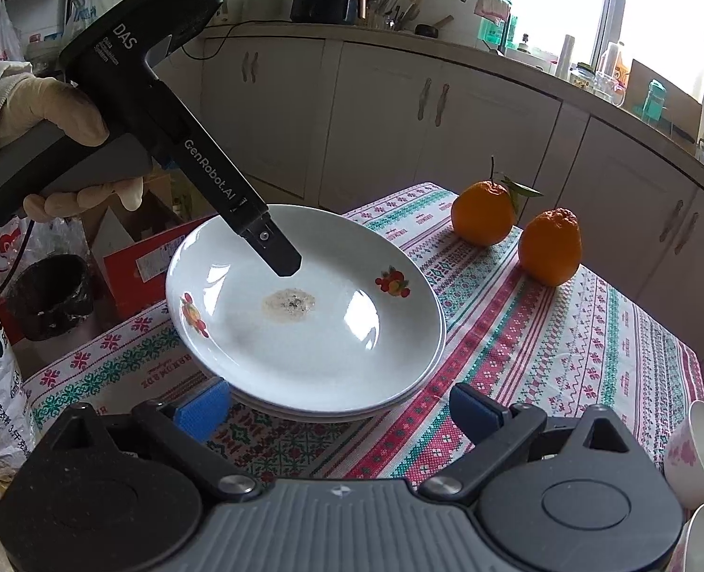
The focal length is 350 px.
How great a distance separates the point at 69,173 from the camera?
0.468ft

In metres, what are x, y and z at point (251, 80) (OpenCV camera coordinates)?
(-0.429, -0.900, 1.299)

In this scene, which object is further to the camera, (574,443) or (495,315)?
(495,315)

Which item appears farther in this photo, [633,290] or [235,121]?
[235,121]

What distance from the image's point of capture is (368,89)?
41.59 inches

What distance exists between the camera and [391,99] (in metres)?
1.033

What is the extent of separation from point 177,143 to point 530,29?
161.0 cm

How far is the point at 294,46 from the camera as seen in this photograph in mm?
1110

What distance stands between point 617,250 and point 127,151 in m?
1.119

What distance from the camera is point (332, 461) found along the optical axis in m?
0.184

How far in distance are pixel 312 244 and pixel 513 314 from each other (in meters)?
0.208

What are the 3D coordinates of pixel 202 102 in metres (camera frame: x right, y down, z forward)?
(-0.765, -0.965, 1.524)

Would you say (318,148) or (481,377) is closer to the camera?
(481,377)

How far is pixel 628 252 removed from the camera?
79.1 centimetres

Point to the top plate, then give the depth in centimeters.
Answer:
(306, 318), 24.1 centimeters

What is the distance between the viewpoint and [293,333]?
0.227 meters

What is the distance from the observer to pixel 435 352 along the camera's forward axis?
0.187 meters

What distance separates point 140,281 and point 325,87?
92.6 centimetres
